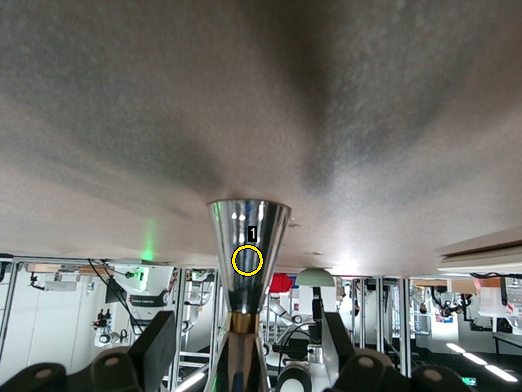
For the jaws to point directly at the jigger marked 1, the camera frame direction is up.
